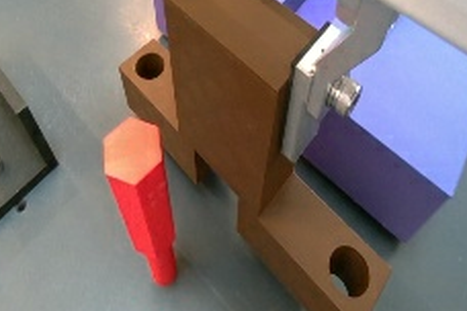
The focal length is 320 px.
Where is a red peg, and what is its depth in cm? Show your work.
Pixel: (146, 199)
Edges: (117, 206), (168, 198)
Size in pixels = √((168 - 117)² + (206 - 198)²) = 52 px
Actual size ≈ 2.0 cm
Depth = focal length × actual size / size in pixels = 320 × 2.0 / 52 = 12.3 cm
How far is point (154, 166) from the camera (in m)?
0.112
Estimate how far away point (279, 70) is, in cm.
11.3
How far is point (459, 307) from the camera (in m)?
0.193
